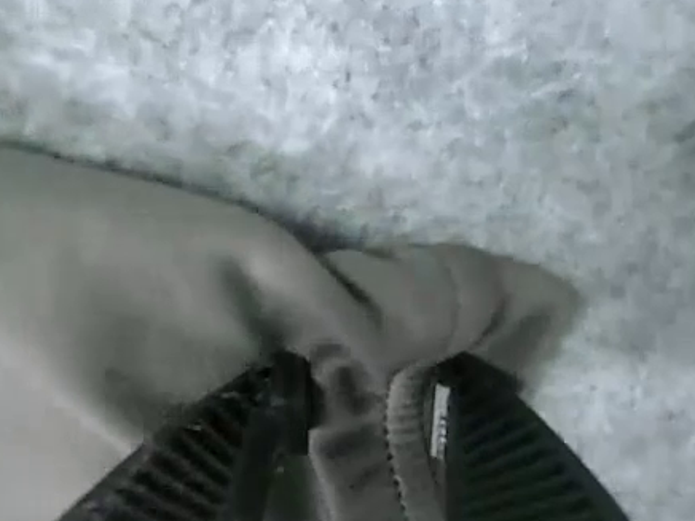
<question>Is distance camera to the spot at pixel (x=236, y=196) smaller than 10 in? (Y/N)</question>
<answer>Y</answer>
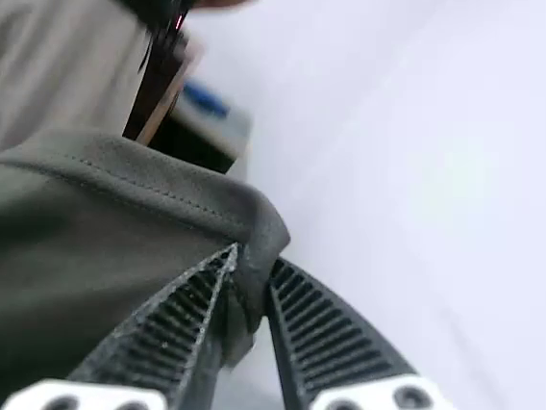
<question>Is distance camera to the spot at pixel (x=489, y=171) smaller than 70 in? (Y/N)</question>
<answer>Y</answer>
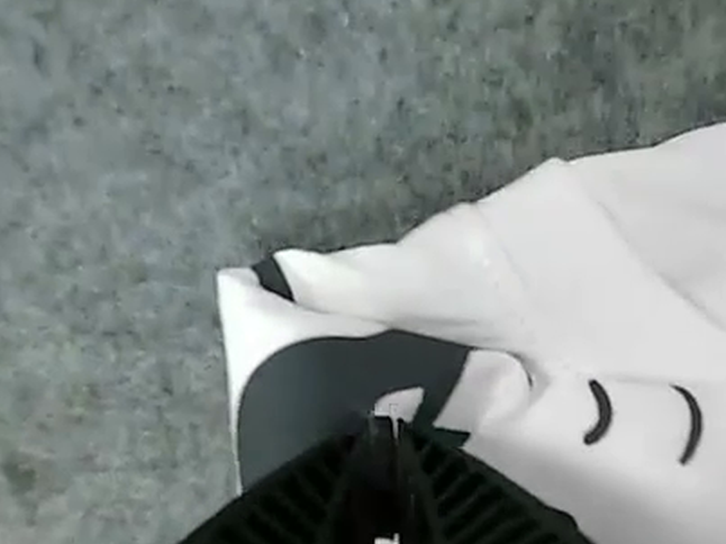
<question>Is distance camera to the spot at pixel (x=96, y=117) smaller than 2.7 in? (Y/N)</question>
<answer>N</answer>
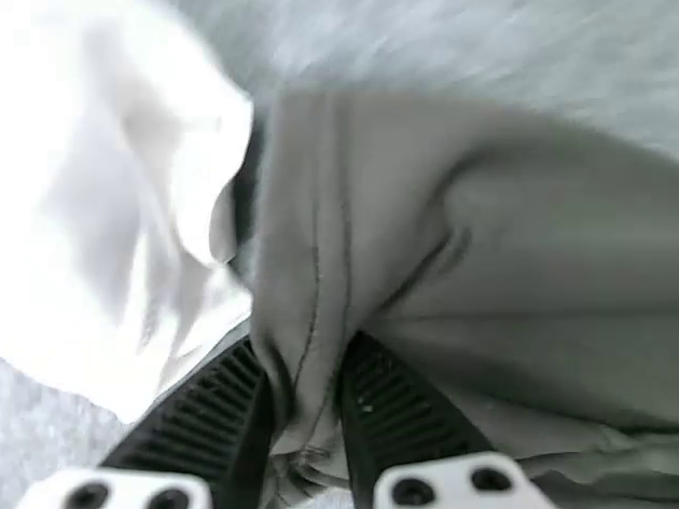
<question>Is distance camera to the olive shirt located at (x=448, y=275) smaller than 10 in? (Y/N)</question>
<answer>Y</answer>
